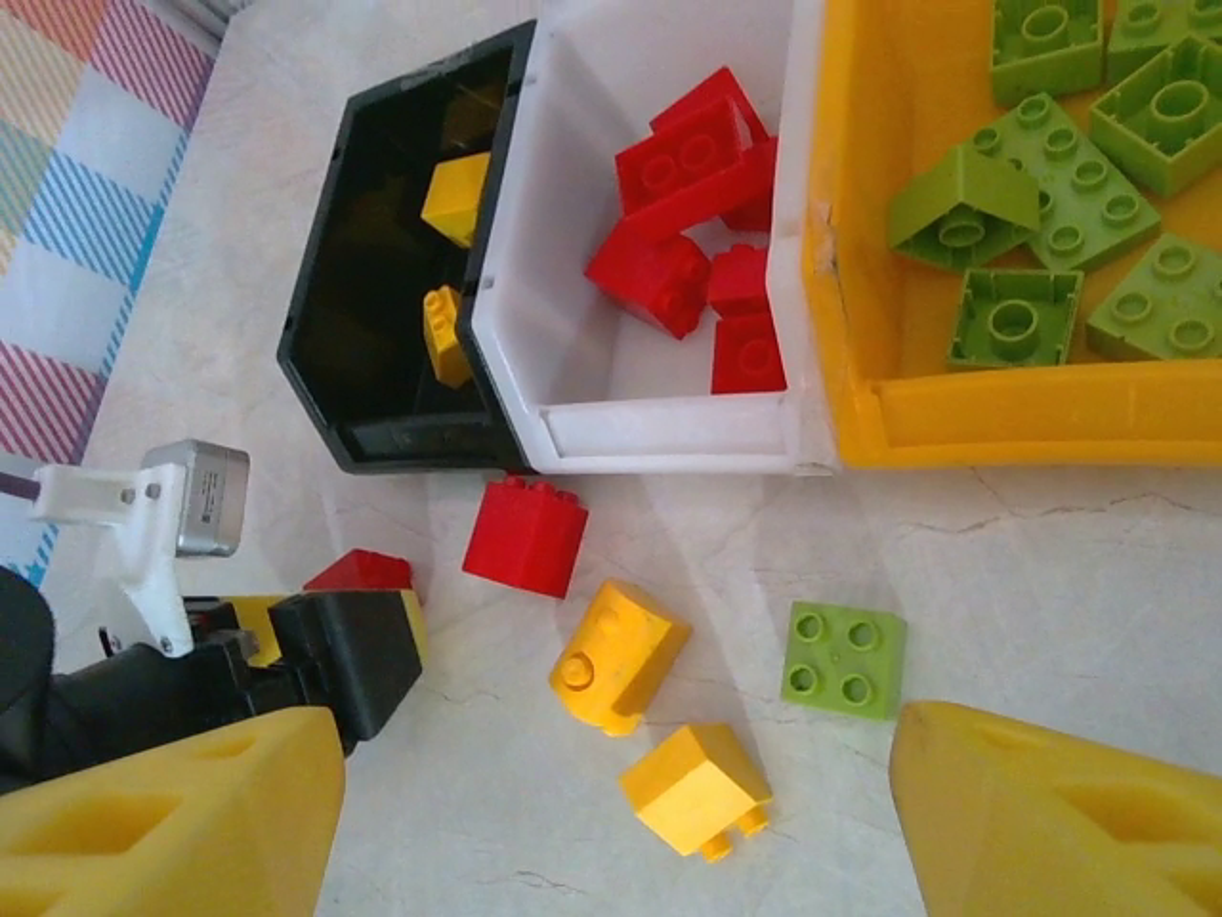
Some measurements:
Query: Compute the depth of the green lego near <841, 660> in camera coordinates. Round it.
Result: ~9 inches
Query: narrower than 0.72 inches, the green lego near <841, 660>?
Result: no
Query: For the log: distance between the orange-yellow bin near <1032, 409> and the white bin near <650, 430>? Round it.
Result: ~5 inches
